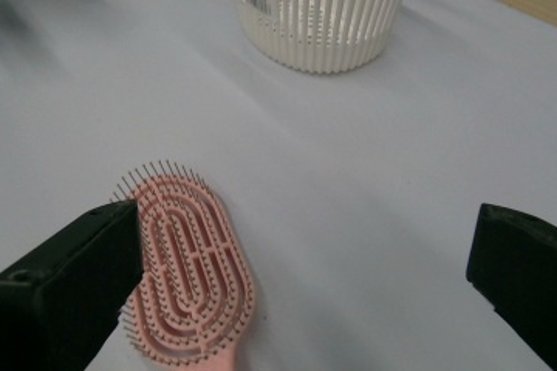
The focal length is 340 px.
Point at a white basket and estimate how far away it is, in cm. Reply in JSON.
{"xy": [322, 36], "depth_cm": 25.9}
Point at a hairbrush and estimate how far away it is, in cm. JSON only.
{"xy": [187, 311], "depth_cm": 18.4}
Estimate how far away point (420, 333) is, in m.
0.19
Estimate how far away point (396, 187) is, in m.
0.23
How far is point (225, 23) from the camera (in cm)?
33.8
